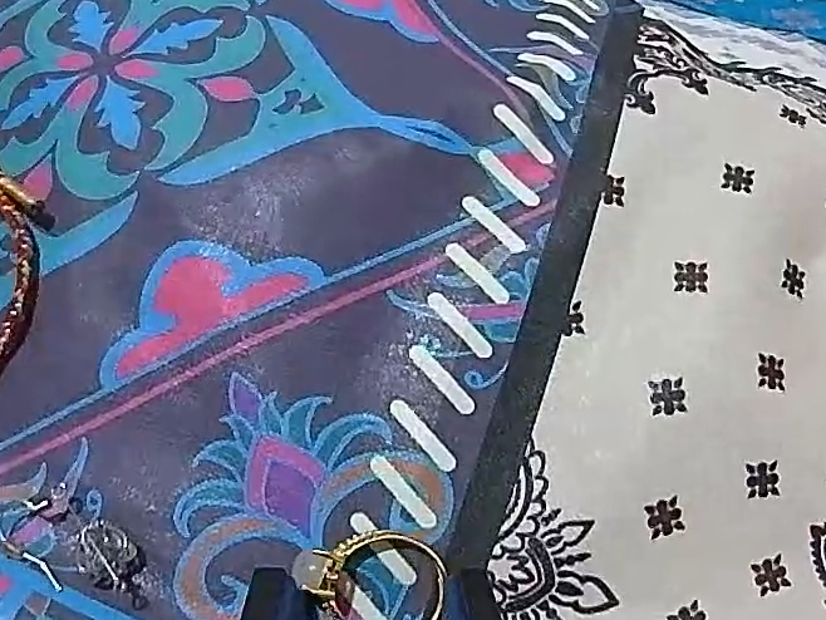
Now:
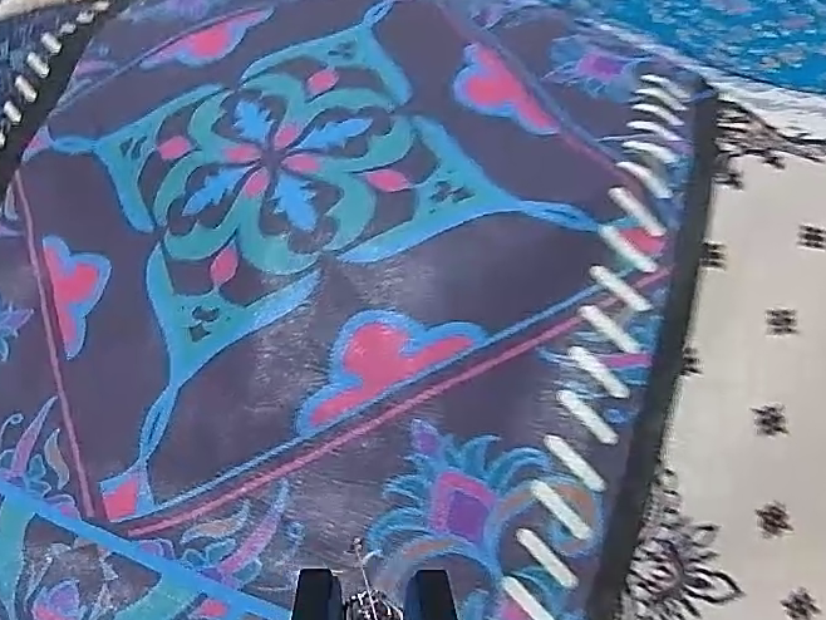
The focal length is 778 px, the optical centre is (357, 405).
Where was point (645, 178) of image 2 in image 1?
[538, 96]
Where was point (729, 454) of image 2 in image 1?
[615, 435]
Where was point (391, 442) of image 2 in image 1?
[206, 399]
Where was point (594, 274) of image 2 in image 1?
[464, 206]
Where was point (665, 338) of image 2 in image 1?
[543, 287]
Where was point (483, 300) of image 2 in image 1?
[324, 232]
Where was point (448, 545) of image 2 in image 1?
[265, 526]
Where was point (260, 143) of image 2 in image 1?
[94, 48]
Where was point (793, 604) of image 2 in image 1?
out of view
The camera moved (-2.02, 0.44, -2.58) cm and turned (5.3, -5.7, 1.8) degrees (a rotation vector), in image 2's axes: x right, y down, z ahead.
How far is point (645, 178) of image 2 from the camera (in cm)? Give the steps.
Same point in image 1: (538, 96)
Lens distortion: too large to triangulate
Depth by eye ~ 16.9 cm
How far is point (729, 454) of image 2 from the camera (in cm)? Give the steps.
Same point in image 1: (615, 435)
Lens distortion: too large to triangulate
Depth by eye ~ 14.5 cm
